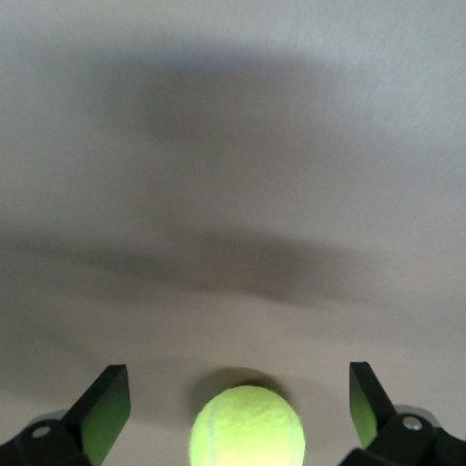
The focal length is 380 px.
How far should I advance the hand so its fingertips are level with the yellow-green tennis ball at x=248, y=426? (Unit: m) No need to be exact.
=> About 0.04 m
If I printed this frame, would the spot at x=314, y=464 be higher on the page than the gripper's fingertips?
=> No
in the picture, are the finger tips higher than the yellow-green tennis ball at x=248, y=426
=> Yes
